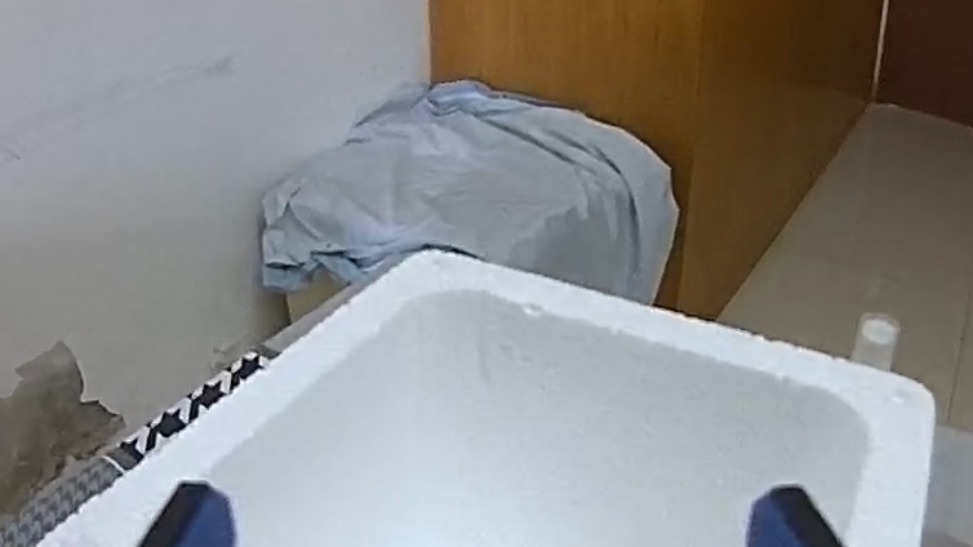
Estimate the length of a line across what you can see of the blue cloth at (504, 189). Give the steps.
Real size: about 69.0 cm
Edges: (281, 183), (671, 194)
Size in the image = sqrt((671 - 281)^2 + (194 - 183)^2) = 390 px
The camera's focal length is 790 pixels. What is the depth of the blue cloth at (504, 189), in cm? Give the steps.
Depth = focal length * real size / size in the image = 790 * 69.0 / 390 = 139.8 cm
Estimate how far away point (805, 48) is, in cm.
198.0
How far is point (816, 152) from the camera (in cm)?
243.5
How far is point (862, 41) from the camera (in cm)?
285.5
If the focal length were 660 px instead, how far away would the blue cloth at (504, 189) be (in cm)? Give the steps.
Depth = focal length * real size / size in the image = 660 * 69.0 / 390 = 116.8 cm
